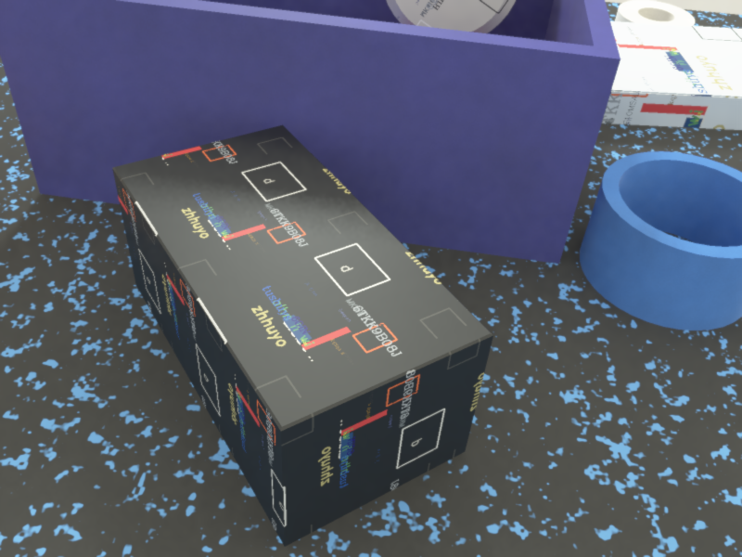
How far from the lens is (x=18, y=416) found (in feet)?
1.016

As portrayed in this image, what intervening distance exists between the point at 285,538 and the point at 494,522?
0.081 meters

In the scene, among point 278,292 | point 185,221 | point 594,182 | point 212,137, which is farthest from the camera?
point 594,182

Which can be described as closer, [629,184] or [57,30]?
[57,30]

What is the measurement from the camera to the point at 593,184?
1.542ft

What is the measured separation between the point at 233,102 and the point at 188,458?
17.6 centimetres

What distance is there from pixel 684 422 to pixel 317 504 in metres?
0.172

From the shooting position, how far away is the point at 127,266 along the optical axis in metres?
0.384

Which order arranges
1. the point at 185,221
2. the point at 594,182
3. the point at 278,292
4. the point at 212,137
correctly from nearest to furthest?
1. the point at 278,292
2. the point at 185,221
3. the point at 212,137
4. the point at 594,182

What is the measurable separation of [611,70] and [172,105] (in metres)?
0.215

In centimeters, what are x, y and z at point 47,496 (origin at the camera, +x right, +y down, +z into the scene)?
(-12.4, 8.4, 28.3)

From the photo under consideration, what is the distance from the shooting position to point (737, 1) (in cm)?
99.7

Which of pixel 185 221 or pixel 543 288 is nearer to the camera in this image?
pixel 185 221

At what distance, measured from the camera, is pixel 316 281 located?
0.909 feet

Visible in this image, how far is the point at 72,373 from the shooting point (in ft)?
1.078

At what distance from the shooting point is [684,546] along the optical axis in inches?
11.16

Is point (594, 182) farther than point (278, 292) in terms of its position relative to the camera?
Yes

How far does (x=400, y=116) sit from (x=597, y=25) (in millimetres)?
105

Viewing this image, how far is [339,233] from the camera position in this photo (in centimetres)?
30.0

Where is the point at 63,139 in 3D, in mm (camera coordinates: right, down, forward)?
(-167, -75, 399)

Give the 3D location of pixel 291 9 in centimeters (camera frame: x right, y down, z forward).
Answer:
(-5.7, -19.3, 52.9)

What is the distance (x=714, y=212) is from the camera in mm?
413

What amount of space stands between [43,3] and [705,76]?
17.51 inches
